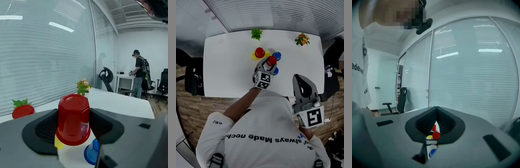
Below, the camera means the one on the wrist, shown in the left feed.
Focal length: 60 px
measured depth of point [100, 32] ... 78 cm
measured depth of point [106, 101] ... 43 cm
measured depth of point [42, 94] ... 34 cm
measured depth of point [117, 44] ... 184 cm
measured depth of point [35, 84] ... 30 cm
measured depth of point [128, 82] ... 242 cm
